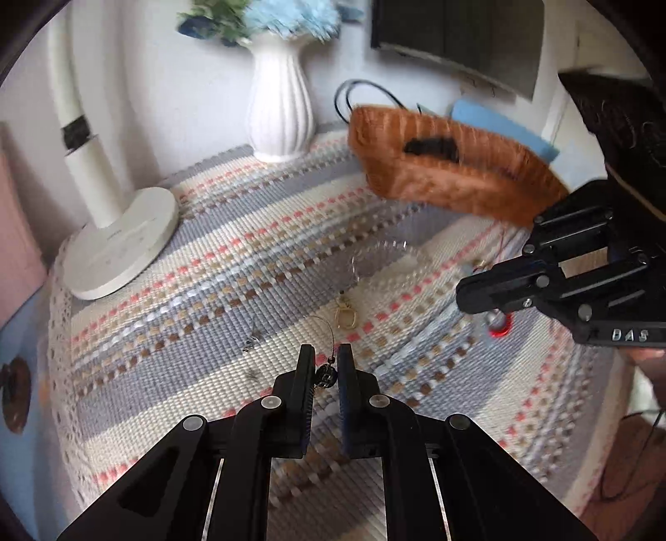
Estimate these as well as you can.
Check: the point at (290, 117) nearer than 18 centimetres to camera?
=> No
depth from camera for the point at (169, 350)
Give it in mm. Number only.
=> 147
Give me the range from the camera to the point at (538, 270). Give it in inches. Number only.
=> 3.7
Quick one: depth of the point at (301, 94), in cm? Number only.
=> 23.3
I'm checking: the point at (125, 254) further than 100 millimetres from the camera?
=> Yes
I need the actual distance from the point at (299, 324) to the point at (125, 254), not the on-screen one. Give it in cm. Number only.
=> 17.6
